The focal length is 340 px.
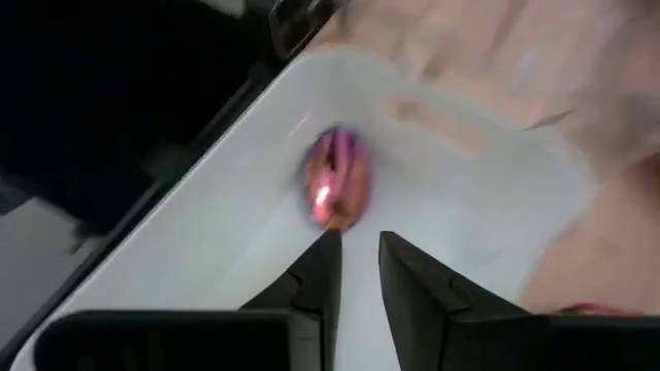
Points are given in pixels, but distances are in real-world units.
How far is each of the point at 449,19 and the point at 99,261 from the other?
0.317 meters

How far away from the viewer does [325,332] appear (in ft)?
0.218

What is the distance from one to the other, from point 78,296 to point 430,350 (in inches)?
4.74

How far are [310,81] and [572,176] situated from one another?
0.401ft

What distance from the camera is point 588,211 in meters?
0.201

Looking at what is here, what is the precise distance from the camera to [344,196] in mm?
181

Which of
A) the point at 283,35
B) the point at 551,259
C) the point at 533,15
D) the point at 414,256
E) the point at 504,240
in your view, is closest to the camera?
the point at 414,256

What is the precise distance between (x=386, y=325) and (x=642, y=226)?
0.534ft

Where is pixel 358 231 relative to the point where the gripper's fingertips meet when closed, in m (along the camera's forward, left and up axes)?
(0.092, -0.007, -0.008)

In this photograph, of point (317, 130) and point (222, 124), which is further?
point (222, 124)

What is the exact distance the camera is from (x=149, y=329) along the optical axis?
0.034m

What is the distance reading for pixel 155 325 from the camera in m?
0.034

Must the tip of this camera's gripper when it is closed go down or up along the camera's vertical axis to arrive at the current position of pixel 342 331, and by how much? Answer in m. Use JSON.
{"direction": "down", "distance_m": 0.059}

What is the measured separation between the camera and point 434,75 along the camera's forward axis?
25.5 centimetres

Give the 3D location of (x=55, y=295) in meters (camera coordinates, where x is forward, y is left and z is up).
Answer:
(0.199, 0.164, -0.065)

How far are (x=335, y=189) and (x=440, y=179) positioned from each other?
0.200ft

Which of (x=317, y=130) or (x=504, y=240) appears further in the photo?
(x=317, y=130)

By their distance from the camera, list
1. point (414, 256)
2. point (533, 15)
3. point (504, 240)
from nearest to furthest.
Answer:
point (414, 256) → point (504, 240) → point (533, 15)

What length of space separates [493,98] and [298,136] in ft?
0.490

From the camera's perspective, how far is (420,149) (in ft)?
0.591

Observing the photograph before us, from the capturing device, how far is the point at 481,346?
4.9 cm

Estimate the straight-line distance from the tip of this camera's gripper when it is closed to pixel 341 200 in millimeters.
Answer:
72

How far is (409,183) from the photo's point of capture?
212 mm

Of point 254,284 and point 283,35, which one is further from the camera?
point 283,35

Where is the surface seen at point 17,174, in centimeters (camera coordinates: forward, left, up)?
(56.3, 53.0, 2.1)

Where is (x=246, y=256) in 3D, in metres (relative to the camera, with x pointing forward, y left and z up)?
(0.200, 0.049, -0.041)

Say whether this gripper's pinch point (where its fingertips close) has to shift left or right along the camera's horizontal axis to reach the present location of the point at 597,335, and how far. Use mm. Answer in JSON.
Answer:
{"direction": "right", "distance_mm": 18}
